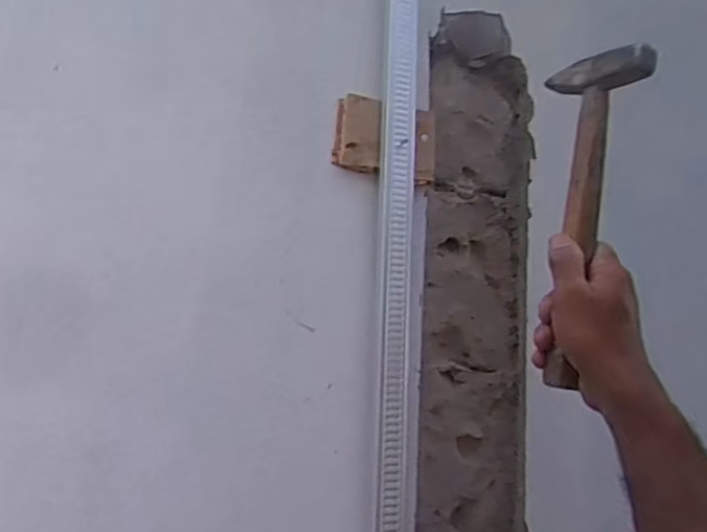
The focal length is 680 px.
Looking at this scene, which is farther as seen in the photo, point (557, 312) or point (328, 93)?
point (328, 93)

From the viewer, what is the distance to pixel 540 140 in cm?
71.8

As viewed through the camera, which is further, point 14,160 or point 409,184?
point 409,184

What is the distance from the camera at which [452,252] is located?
731mm

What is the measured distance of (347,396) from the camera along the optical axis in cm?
59.0

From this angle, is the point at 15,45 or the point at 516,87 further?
the point at 516,87

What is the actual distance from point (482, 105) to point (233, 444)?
44.8 centimetres

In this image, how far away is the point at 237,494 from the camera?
1.841ft

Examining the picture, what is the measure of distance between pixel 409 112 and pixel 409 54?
0.190ft

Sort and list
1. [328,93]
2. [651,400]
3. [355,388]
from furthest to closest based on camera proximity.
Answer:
1. [328,93]
2. [355,388]
3. [651,400]

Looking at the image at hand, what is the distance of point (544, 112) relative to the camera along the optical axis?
2.348 feet

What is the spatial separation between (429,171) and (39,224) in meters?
0.353

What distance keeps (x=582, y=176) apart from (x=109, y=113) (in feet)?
1.316

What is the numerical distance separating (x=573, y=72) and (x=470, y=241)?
8.27 inches

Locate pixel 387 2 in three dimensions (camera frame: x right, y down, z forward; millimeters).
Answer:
(34, -263, 678)

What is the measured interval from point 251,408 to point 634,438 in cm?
30.4

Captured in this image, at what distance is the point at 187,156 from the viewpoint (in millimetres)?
600

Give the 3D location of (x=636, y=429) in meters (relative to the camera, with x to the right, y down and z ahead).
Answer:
(0.188, 0.109, 0.449)

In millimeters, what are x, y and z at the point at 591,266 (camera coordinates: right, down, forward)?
(185, 0, 525)

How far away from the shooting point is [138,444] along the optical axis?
1.788 ft

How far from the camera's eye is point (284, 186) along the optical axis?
621mm

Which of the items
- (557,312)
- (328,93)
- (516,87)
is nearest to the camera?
(557,312)

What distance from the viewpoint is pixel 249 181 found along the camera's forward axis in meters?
0.615
